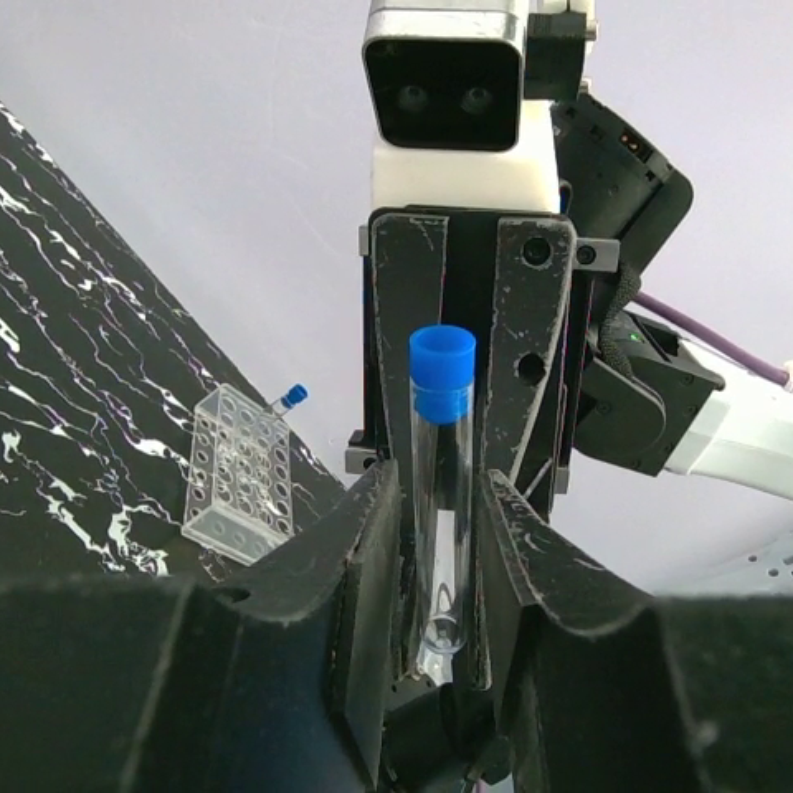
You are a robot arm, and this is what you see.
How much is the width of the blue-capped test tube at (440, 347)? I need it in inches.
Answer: 0.5 inches
